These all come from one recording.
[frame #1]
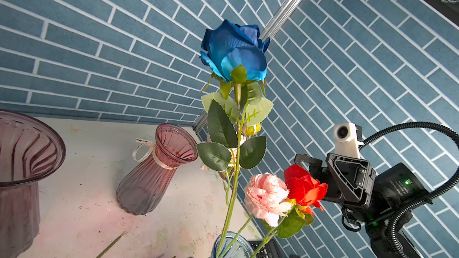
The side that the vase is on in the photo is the left.
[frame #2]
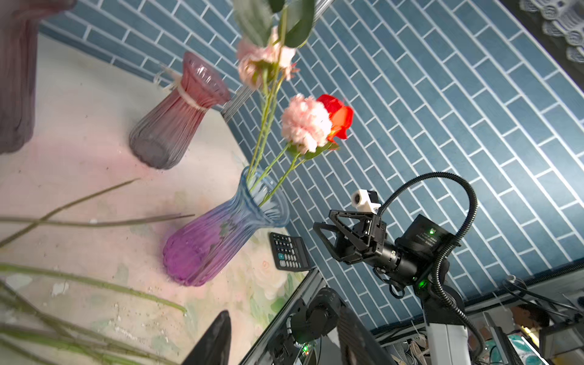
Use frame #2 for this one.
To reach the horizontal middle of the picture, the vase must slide right.
